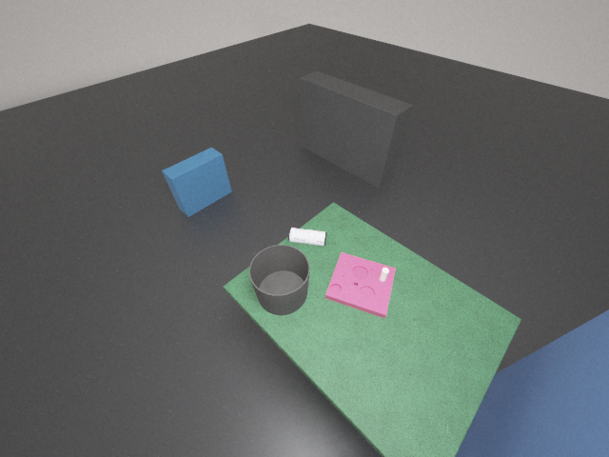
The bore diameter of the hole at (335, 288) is 3cm.
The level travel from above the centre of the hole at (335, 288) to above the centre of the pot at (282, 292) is 17cm.
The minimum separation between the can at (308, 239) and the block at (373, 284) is 6cm.
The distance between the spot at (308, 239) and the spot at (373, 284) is 27cm.
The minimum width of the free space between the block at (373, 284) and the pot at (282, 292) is 6cm.
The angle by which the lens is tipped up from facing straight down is 42°.
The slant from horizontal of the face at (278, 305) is 87°.
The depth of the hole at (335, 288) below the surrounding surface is 1cm.
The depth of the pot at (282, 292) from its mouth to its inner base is 13cm.
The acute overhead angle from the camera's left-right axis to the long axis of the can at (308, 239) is 9°.
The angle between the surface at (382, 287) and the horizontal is 0°.
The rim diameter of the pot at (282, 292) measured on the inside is 17cm.
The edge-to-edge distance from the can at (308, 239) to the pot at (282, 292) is 11cm.
